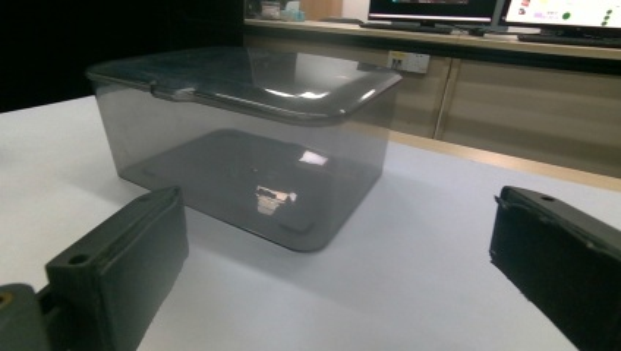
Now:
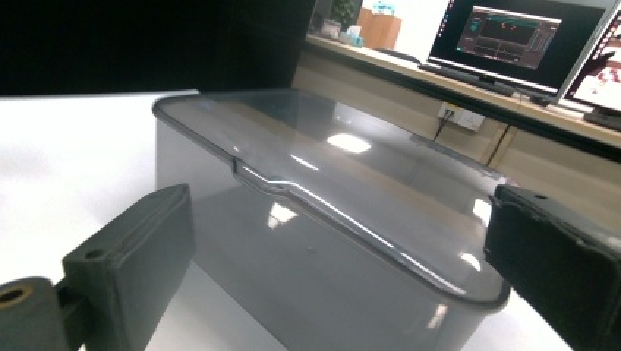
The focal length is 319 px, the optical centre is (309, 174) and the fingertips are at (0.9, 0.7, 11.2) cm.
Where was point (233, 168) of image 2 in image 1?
[151, 92]
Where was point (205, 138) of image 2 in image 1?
[129, 79]
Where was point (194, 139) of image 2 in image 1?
[121, 84]
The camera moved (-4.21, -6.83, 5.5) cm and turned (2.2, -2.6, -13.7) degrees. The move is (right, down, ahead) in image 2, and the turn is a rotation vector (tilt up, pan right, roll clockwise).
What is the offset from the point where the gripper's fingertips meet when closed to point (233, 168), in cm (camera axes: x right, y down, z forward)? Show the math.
In image 1: (151, 92)
Lens distortion: small
Corrected for the turn = (151, 92) rotated by (-2.2, 2.6, 13.7) degrees = (192, 74)
Shift in y = 74 - 168 = -94 px
Pixels from centre = 74 - 174 = -100 px
Depth = (focal length × move down - pixels from centre × move ahead) / shift = (319 × (-6.83) - (-100) × 5.5) / (-94) = (-2178.77 - (-550)) / (-94) = -1628.77 / (-94) = 17.3 cm
Right of the camera = (x - centre x) × depth / focal length = (233 - 309) × 17.3 / 319 = -4.1 cm
Down from the camera = (y - centre y) × depth / focal length = (168 - 174) × 17.3 / 319 = -0.3 cm
Offset = (right, down, depth) - fingertips = (-4.1, -0.3, 17.3) - (0.9, 0.7, 11.2) = (-5.0, -1.0, 6.1) cm
Is that point where the fingertips would close? no
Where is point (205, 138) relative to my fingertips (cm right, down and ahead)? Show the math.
In image 1: (129, 79)
Lens distortion: small
Corrected for the turn = (129, 79) rotated by (-2.2, 2.6, 13.7) degrees = (175, 57)
Shift in y = 57 - 138 = -81 px
Pixels from centre = 57 - 174 = -117 px
Depth = (focal length × move down - pixels from centre × move ahead) / shift = (319 × (-6.83) - (-117) × 5.5) / (-81) = (-2178.77 - (-643.5)) / (-81) = -1535.27 / (-81) = 19.0 cm
Right of the camera = (x - centre x) × depth / focal length = (205 - 309) × 19.0 / 319 = -6.2 cm
Down from the camera = (y - centre y) × depth / focal length = (138 - 174) × 19.0 / 319 = -2.1 cm
Offset = (right, down, depth) - fingertips = (-6.2, -2.1, 19.0) - (0.9, 0.7, 11.2) = (-7.1, -2.8, 7.8) cm
Is that point where the fingertips would close? no
